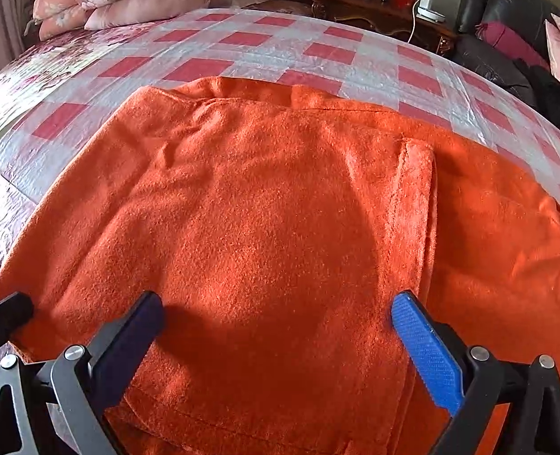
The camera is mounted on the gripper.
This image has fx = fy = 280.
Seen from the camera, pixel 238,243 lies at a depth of 109 millimeters.
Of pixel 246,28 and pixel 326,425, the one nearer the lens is pixel 326,425.
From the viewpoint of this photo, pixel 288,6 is 817 millimeters away.
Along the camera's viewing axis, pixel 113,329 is 69 millimeters out.
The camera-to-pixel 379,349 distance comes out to 90 millimeters.
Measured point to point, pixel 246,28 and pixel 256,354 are 363 millimeters apart.
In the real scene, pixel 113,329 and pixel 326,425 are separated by 77 millimeters, point to point.
